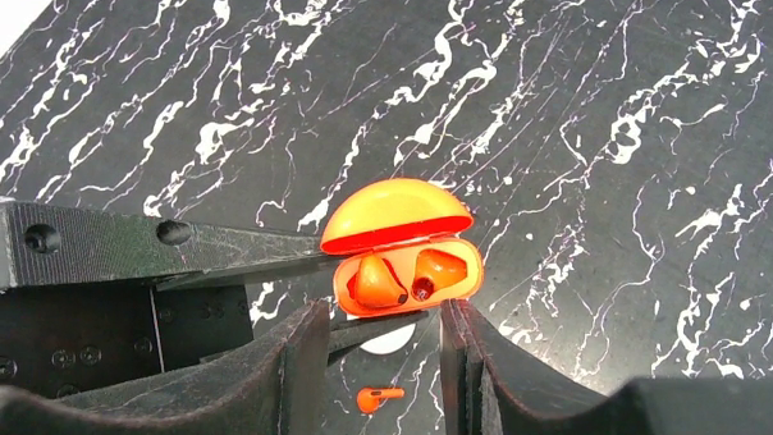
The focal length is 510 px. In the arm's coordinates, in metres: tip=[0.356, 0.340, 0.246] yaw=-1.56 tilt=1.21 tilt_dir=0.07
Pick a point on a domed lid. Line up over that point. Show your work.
Domed lid: at (390, 211)
Going straight down, the gripper lands at: (388, 314)
Offset right in the image ≈ 0.003 m
Offset up in the image ≈ 0.026 m
Image right, in the arm's axes = (cos(yaw), sin(yaw)) = (cos(-1.56), sin(-1.56)) = (0.011, -1.000)
Image up, in the arm's axes = (-sin(yaw), cos(yaw)) = (1.000, 0.011)
Move = offset right × image right + offset up × image up = 0.003 × (0.011, -1.000) + 0.026 × (1.000, 0.011) = (0.026, -0.003) m
Goal = tip + move = (0.356, 0.340) + (0.026, -0.003) = (0.382, 0.337) m
Distance to move = √(0.026² + (-0.003)²) = 0.026 m
Lined up already (within 0.02 m)? 0.026 ≥ 0.02, so no
